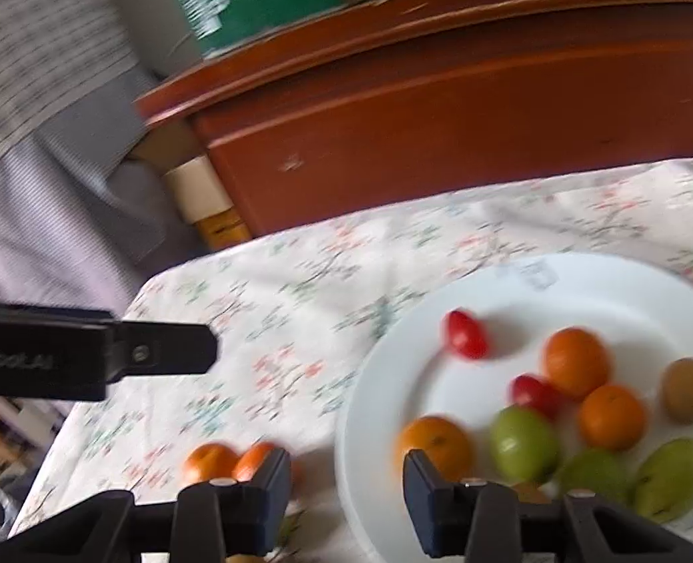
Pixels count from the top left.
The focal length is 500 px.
<question>the camera and the surface at (72, 49) more than 0.2 meters apart? Answer yes or no.</question>
<answer>yes</answer>
<question>Looking at this photo, what's the depth of the surface at (272, 199)?</question>
<answer>0.398 meters</answer>
<question>Between the surface at (267, 3) and the surface at (272, 199), what's the distance?</question>
<answer>0.163 meters</answer>
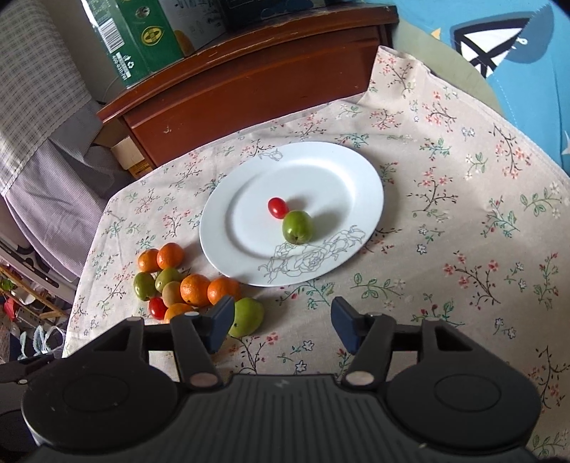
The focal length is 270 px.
<question>the camera and the surface at (363, 268) more than 0.5 meters apart? Answer yes or no.</question>
<answer>no</answer>
<question>Looking at this photo, what's the depth of the surface at (237, 136)?</question>
<answer>0.406 meters</answer>
<question>Between the surface at (271, 362) and the surface at (355, 198), what's the distance?</question>
<answer>0.177 meters</answer>
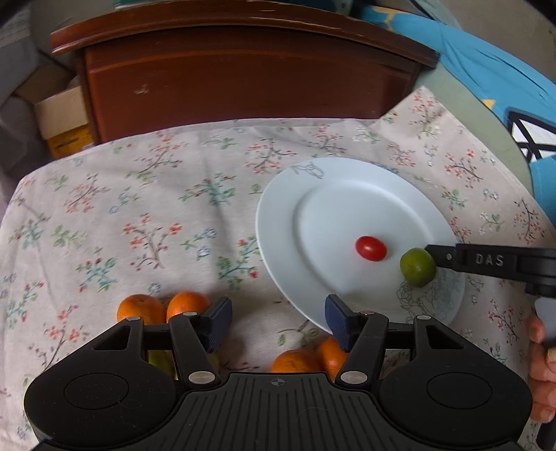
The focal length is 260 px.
<question>the camera and the surface at (337, 222) more than 0.16 meters apart? Answer yes or no.</question>
<answer>yes</answer>
<question>Looking at this photo, what's the depth of the surface at (108, 190)?</question>
<answer>0.218 meters</answer>
<question>Between the surface at (337, 222) and the surface at (145, 176), what's the distance?</question>
<answer>0.194 meters</answer>
